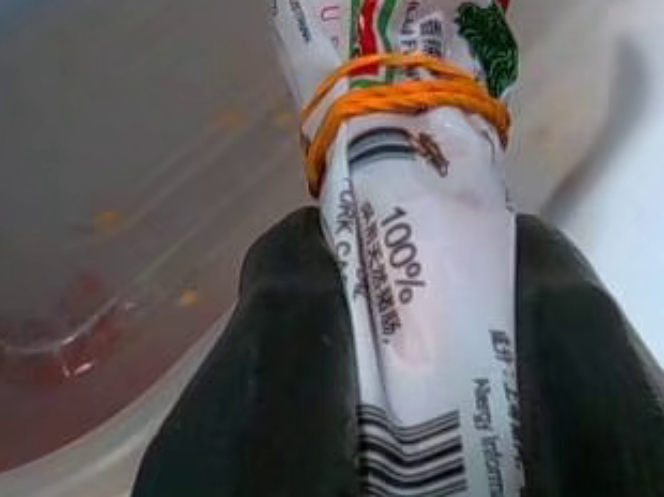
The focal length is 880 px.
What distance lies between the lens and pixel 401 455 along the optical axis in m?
0.07

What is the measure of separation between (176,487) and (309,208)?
38 millimetres

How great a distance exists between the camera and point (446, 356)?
6.6 centimetres

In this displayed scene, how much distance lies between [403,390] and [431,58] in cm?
3.6

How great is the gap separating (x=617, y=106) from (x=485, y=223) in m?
0.18

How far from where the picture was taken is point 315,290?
0.07 meters

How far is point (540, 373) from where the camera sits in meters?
0.06

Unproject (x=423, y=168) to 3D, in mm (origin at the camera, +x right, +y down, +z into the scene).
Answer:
(8, -7, 77)

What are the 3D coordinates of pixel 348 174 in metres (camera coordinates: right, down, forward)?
(0.002, -0.007, 0.079)

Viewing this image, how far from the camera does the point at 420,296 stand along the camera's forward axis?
0.07 metres

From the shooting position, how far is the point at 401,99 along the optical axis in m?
0.08

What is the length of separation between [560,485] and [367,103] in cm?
4.0

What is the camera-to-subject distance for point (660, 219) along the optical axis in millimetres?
208

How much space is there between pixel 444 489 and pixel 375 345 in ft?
0.04

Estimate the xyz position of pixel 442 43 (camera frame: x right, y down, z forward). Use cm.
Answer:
(1.1, -2.1, 8.8)

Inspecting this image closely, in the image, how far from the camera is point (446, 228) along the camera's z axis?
7.2 cm

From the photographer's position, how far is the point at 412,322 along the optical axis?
6.8 cm
